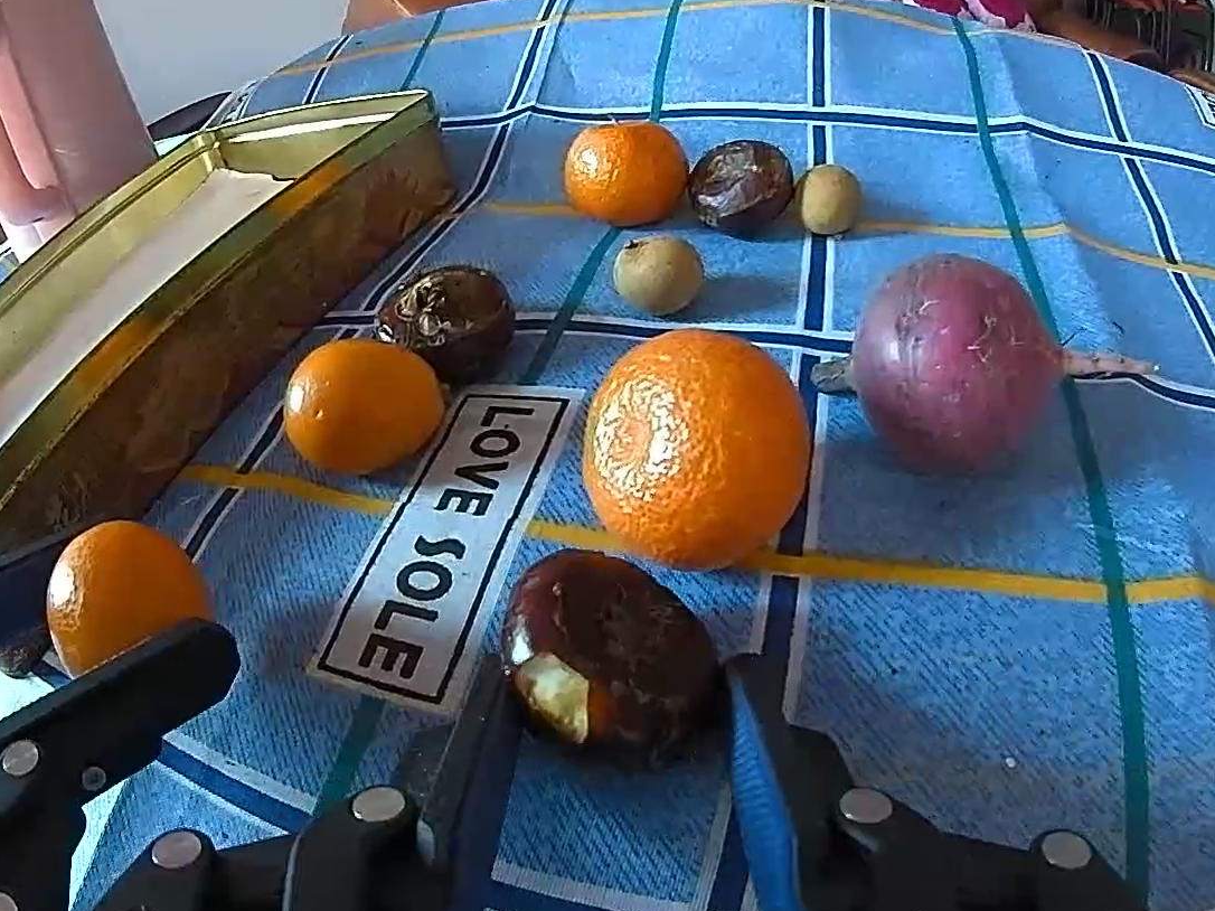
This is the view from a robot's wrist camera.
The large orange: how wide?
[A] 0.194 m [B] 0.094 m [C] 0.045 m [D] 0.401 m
[C] 0.045 m

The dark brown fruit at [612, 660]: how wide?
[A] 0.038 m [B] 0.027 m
[A] 0.038 m

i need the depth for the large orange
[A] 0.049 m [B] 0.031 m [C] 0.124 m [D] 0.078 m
[C] 0.124 m

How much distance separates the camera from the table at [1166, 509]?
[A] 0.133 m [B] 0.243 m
[A] 0.133 m

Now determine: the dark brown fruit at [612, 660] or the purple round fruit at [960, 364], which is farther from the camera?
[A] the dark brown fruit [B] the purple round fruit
[B] the purple round fruit

